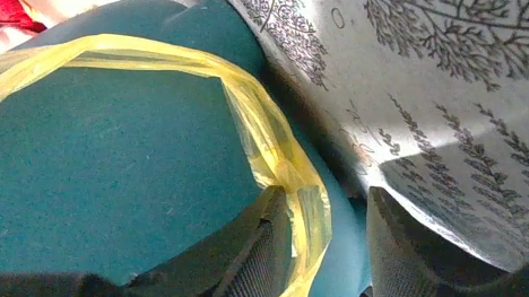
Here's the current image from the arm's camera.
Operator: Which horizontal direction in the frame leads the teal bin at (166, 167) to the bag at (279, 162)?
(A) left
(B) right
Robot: (B)
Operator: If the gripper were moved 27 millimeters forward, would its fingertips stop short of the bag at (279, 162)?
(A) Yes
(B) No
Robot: (B)
